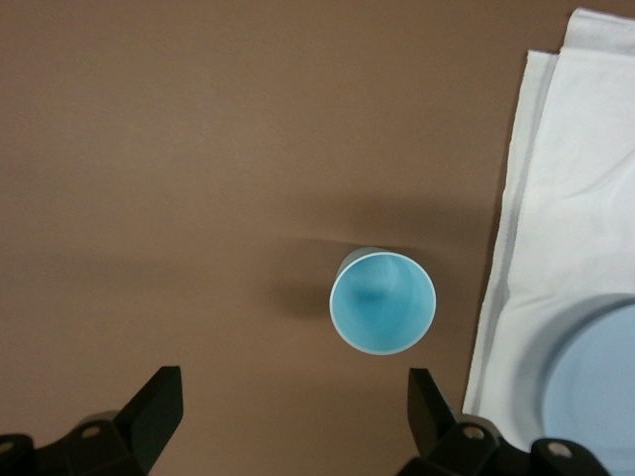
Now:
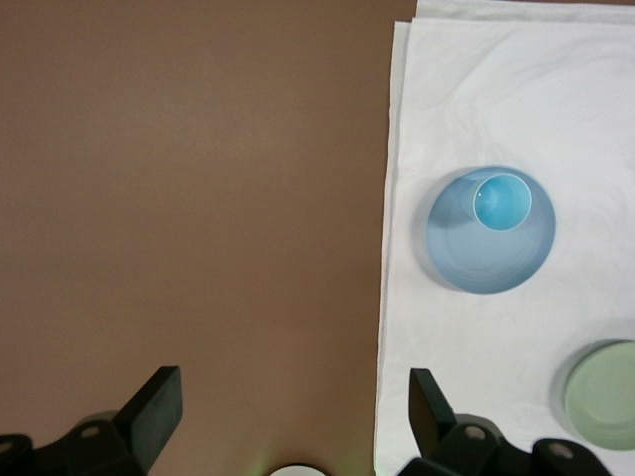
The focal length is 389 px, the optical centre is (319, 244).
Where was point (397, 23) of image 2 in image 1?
[532, 53]
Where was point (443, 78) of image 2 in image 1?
[598, 150]
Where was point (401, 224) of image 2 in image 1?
[501, 373]
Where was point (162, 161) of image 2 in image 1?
[113, 244]
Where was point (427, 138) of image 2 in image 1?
[560, 243]
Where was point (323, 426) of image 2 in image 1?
out of view
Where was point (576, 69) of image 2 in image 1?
out of view
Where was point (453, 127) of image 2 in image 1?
[603, 229]
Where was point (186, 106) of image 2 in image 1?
[162, 156]
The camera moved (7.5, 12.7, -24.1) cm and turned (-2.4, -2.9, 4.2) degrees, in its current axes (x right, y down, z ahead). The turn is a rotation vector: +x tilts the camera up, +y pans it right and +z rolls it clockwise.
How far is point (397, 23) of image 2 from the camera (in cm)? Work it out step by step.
Match in image 1: (532, 53)
Lens distortion: small
Without the rotation = (532, 53) rotated by (2.4, 2.9, -4.2) degrees = (548, 10)
Shift in x = 548 − 397 = 151 px
Pixels from centre = 548 − 319 = 229 px
Depth = (focal length × move right − pixels from centre × move ahead) / shift = (389 × 7.5 − 229 × (-24.1)) / 151 = (2917.5 − (-5518.9)) / 151 = 8436.4 / 151 = 55.9 cm
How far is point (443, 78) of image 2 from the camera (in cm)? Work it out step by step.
Match in image 1: (598, 150)
Lens distortion: small
Without the rotation = (598, 150) rotated by (2.4, 2.9, -4.2) degrees = (624, 106)
Shift in x = 624 − 443 = 181 px
Pixels from centre = 624 − 319 = 305 px
Depth = (focal length × move right − pixels from centre × move ahead) / shift = (389 × 7.5 − 305 × (-24.1)) / 181 = (2917.5 − (-7350.5)) / 181 = 10268 / 181 = 56.7 cm
